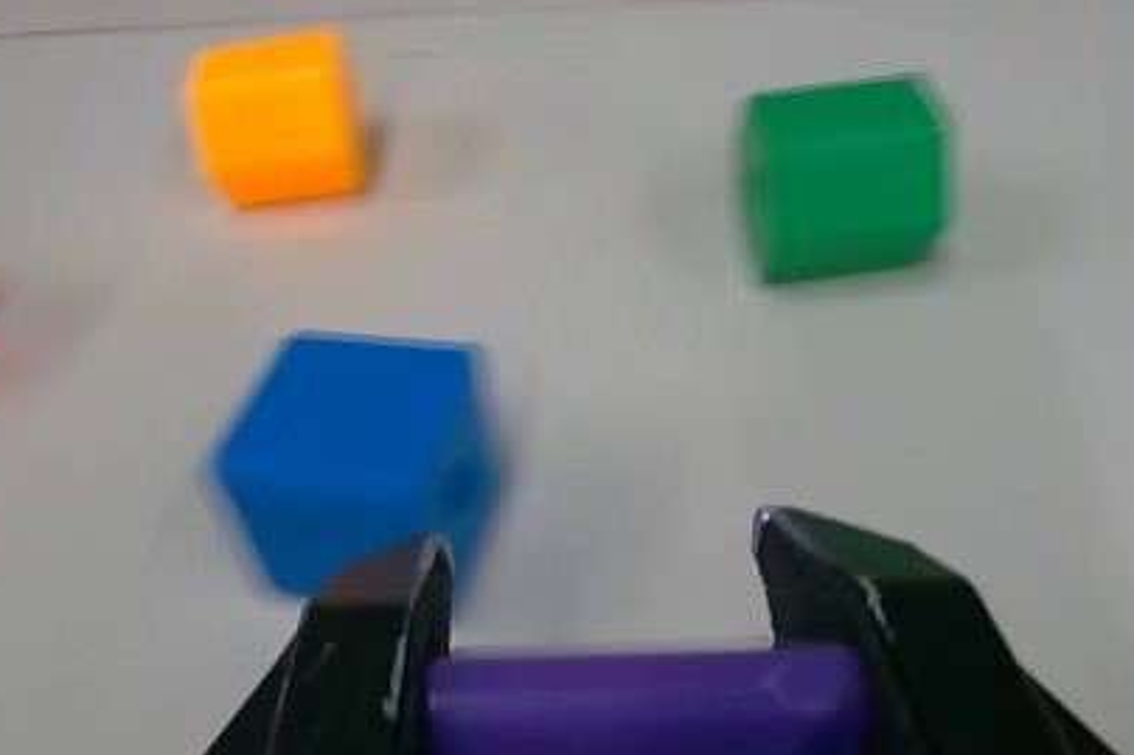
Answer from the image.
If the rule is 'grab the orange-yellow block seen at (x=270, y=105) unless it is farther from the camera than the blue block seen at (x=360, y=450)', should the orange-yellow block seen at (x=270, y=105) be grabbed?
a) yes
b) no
b
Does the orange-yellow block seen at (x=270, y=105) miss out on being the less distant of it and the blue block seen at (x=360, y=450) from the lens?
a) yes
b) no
a
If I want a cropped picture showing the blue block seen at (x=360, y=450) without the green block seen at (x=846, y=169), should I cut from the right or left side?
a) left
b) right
b
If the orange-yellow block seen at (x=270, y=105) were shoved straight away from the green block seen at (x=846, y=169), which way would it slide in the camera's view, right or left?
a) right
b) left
b
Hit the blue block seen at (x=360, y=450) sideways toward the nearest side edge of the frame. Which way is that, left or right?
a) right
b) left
b
